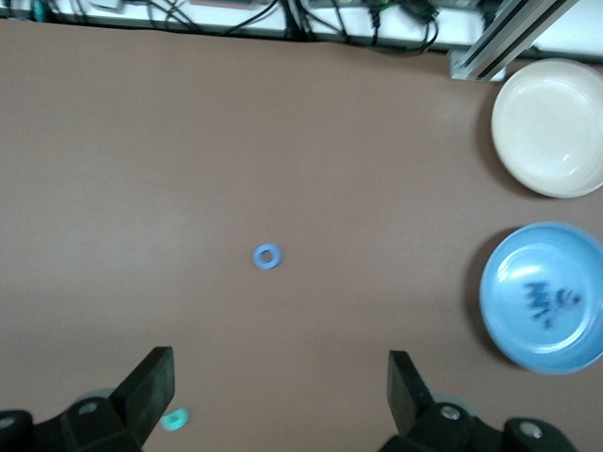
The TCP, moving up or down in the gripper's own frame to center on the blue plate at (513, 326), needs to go 97 millimetres down.
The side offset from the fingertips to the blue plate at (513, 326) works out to 294 millimetres right.
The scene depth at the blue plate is 492 millimetres.
